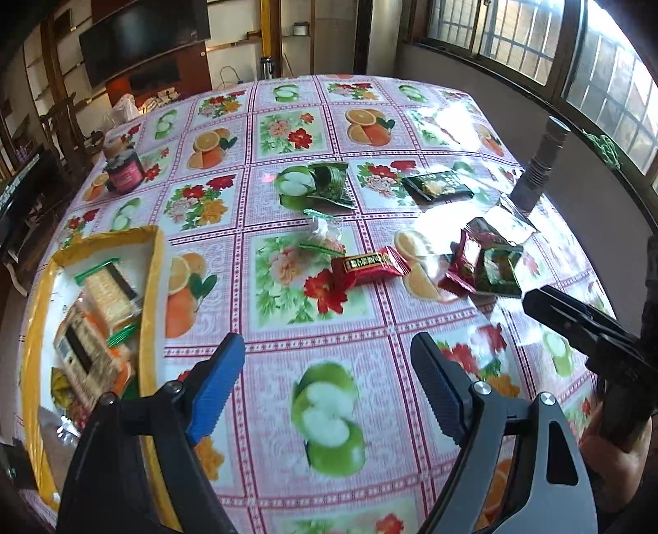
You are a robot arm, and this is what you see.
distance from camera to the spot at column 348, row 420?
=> Somewhere near 15.5cm.
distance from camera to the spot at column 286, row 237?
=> Somewhere near 24.2cm.
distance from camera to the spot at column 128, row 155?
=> Somewhere near 26.1cm.
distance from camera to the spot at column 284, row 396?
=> Somewhere near 16.3cm.
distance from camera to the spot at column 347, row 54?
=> Somewhere near 150.9cm.
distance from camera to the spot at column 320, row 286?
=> Somewhere near 21.5cm.
